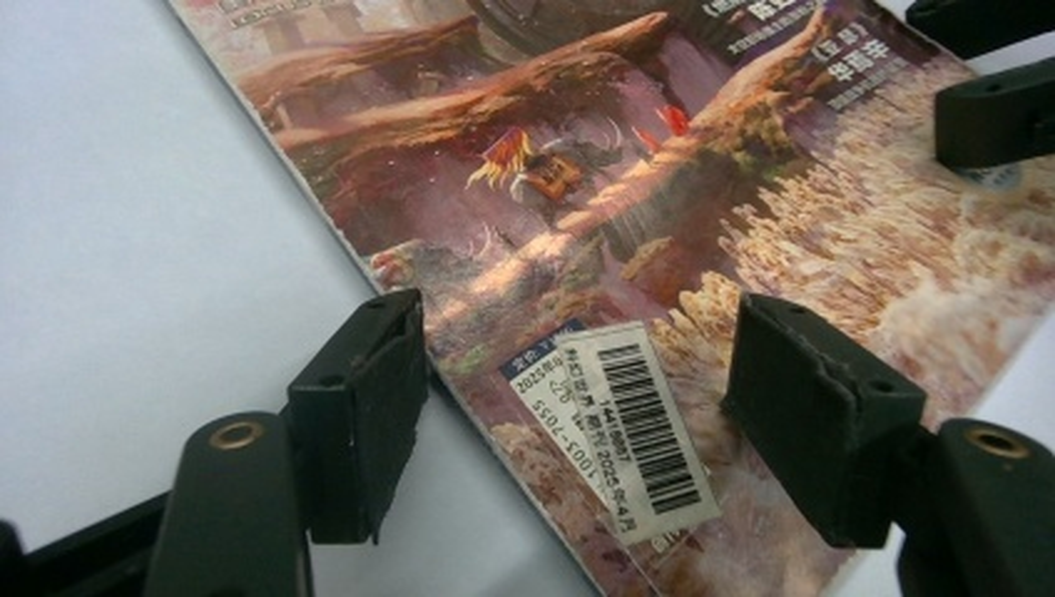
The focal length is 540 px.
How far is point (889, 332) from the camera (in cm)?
12.0
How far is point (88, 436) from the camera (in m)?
0.09
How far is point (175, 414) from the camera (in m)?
0.10
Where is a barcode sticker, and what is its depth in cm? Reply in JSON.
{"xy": [635, 431], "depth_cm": 10.2}
